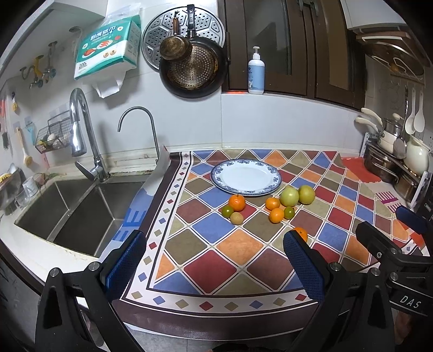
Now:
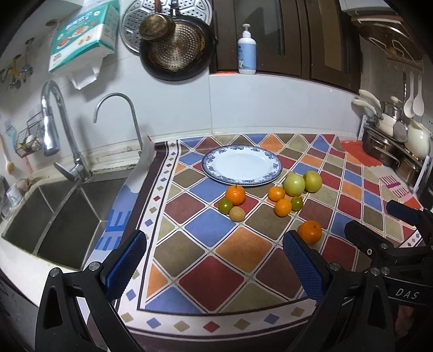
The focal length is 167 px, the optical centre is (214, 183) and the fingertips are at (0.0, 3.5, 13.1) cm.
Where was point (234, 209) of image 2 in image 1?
[234, 214]
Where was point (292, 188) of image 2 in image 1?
[287, 199]
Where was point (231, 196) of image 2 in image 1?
[233, 203]
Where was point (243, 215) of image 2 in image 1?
[242, 219]
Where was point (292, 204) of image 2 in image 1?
[284, 213]
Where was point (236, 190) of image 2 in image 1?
[237, 198]
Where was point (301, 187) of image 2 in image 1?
[295, 199]
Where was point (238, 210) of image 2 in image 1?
[237, 215]
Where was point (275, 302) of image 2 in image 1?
[261, 291]
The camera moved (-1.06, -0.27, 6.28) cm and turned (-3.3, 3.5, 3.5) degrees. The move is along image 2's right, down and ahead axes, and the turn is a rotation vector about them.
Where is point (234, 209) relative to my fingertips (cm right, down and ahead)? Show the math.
In image 1: (234, 214)
Lens distortion: small
With the camera's turn undone = (234, 214) rotated by (3.3, -3.5, -3.5) degrees = (225, 203)
Shift in x = 225 - 234 = -9 px, too small to triangulate
Depth ≈ 29.0 cm
Right of the camera = (x - centre x) * depth / focal length = (234 - 214) * 29.0 / 167 = 3.5 cm
Down from the camera = (y - centre y) * depth / focal length = (209 - 183) * 29.0 / 167 = 4.5 cm
Offset = (right, down, depth) - fingertips = (3.5, 4.5, 29.0) - (0.0, 3.5, 13.1) = (3.5, 1.0, 15.9) cm
Would closing now pinch that exact spot? no
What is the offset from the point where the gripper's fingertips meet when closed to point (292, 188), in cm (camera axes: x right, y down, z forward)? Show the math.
In image 1: (287, 199)
Lens distortion: small
With the camera's turn undone = (287, 199) rotated by (3.3, -3.5, -3.5) degrees = (275, 185)
Shift in x = 275 - 292 = -17 px
Pixels from centre = 275 - 214 = 61 px
Depth = (focal length * move right - pixels from centre * move ahead) / shift = (167 * (-1.06) - 61 * 6.28) / (-17) = (-177.02 - 383.08) / (-17) = -560.1 / (-17) = 32.9 cm
Right of the camera ≈ 16.8 cm
Down from the camera ≈ 0.9 cm
Offset = (right, down, depth) - fingertips = (16.8, 0.9, 32.9) - (0.0, 3.5, 13.1) = (16.8, -2.6, 19.8) cm
Would closing now pinch that exact spot? no
